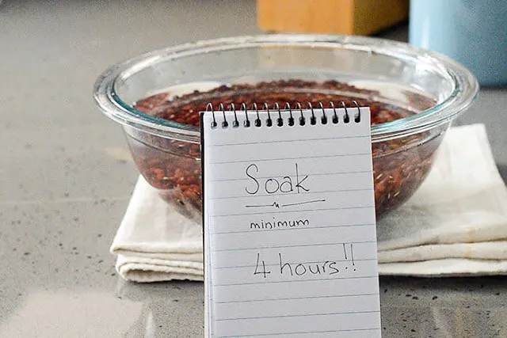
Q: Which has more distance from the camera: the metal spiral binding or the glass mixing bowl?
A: glass mixing bowl
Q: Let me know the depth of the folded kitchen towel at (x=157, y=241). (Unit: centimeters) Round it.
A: 72
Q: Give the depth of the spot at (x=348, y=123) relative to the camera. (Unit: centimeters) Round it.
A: 59
